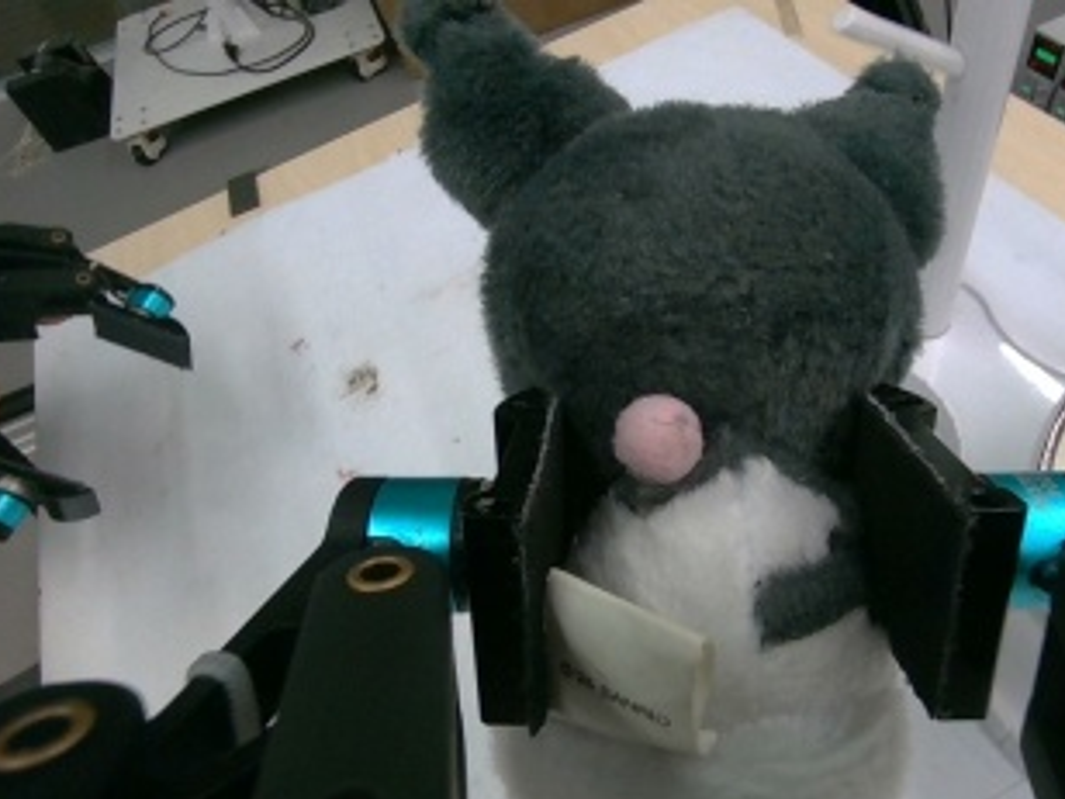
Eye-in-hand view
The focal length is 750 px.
Taking depth into account, the white fabric label @ (631,662) and the plush @ (714,233) are 4.7 cm apart.
The real-world width of the white fabric label @ (631,662) is close to 1.8 cm.
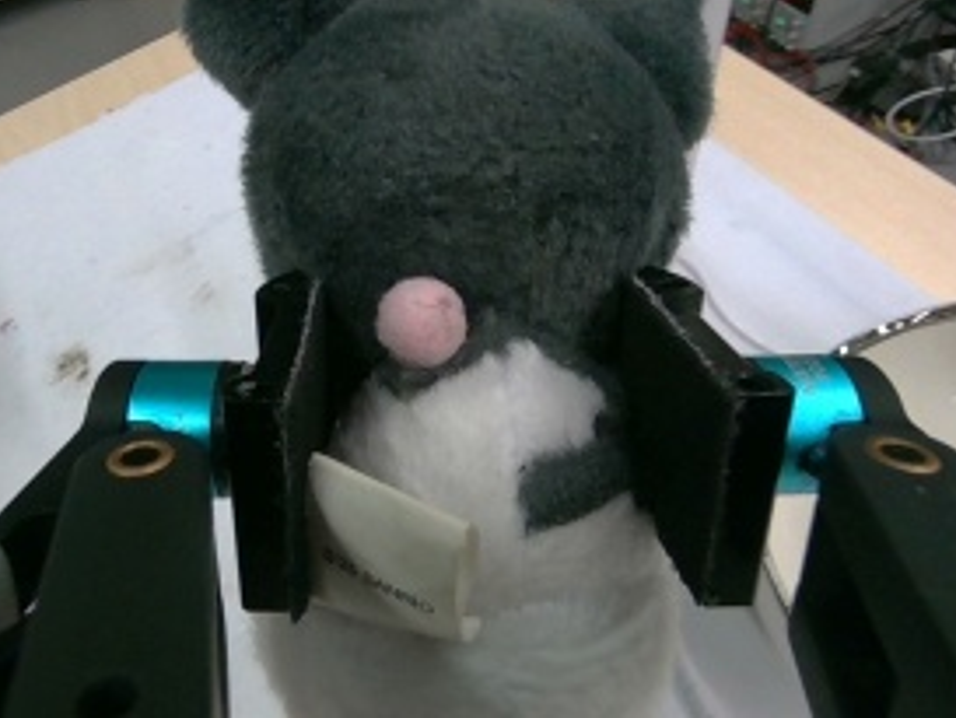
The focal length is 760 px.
Taking depth into account, the white fabric label @ (393,551) and the plush @ (478,113) are 4.7 cm apart.
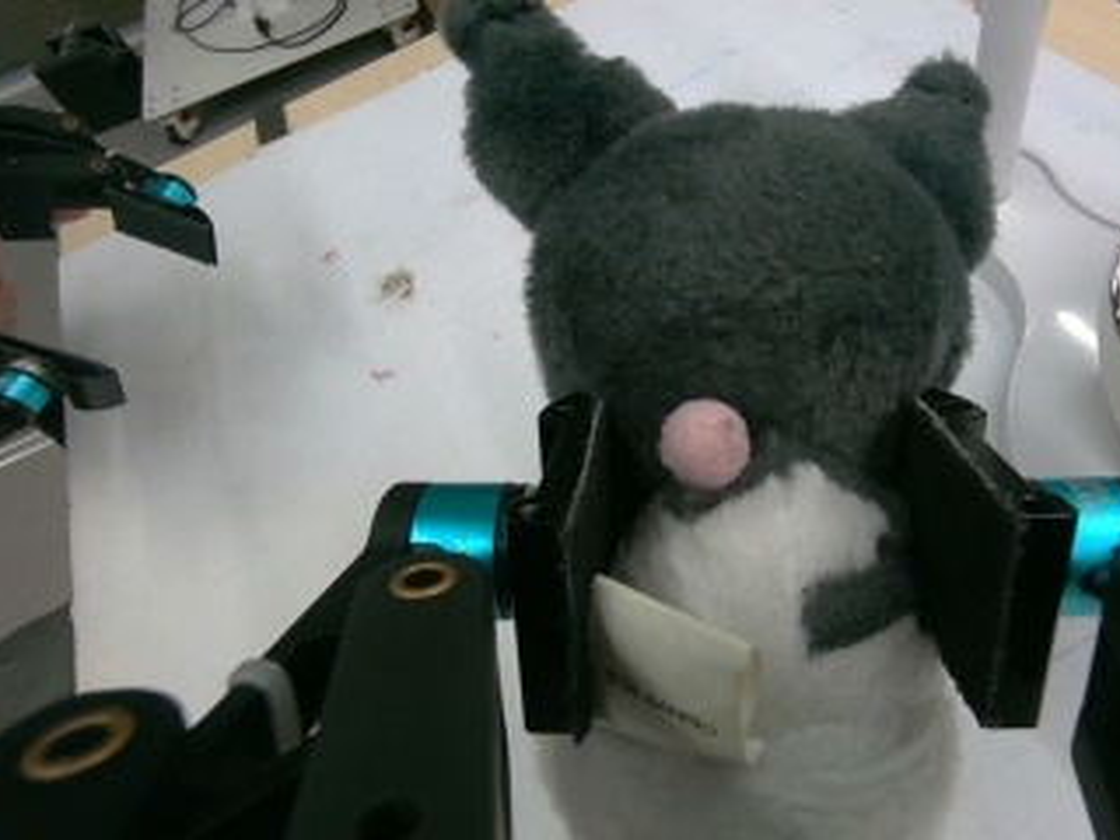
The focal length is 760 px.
Taking depth into account, the small white label @ (677,670) and the grey plush toy @ (761,246) are 4.4 cm apart.
